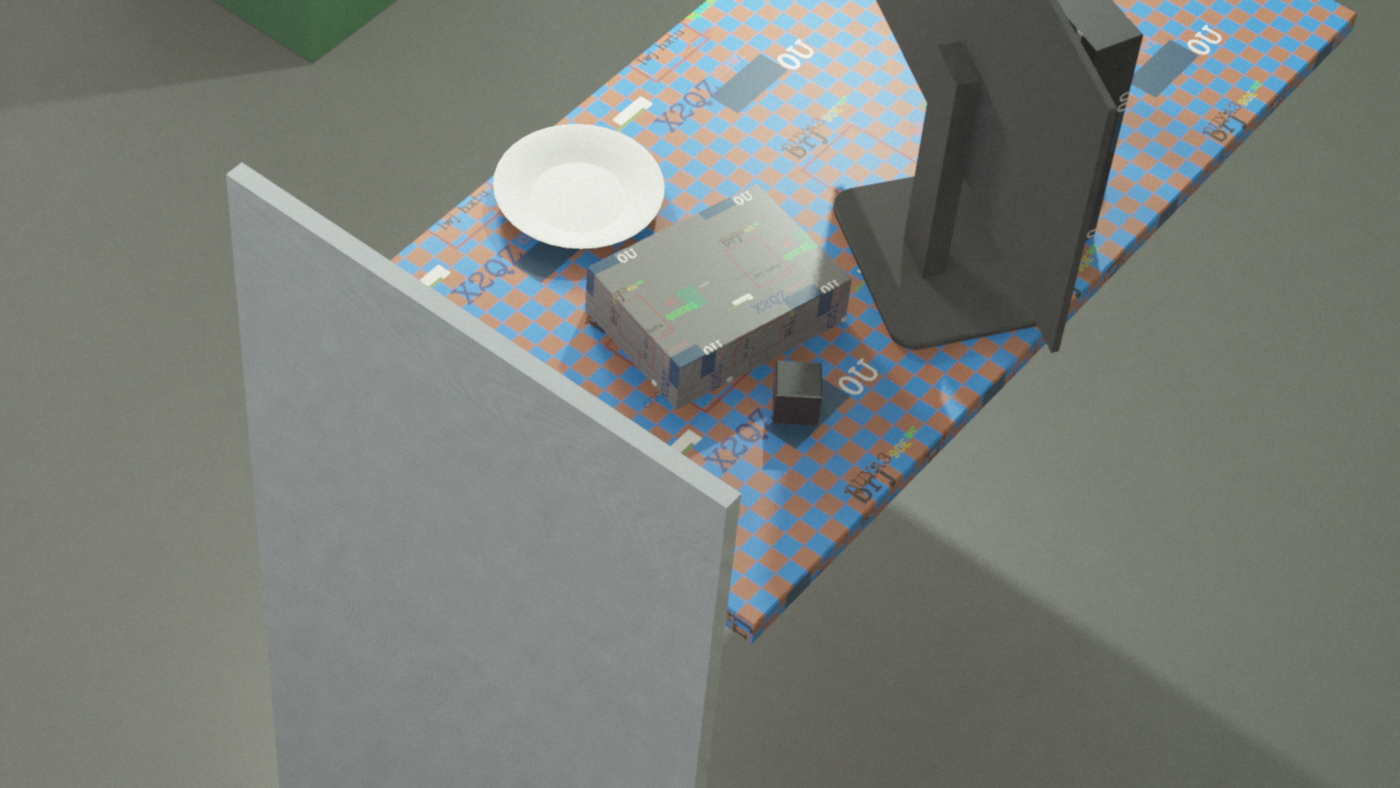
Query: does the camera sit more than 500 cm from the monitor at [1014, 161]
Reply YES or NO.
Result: NO
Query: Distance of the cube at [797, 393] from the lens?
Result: Its depth is about 281 cm.
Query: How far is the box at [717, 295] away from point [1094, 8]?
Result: roughly 45 cm
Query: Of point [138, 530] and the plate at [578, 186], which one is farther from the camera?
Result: Point [138, 530] is the farther one.
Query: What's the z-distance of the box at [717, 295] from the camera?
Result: Approximately 286 cm.
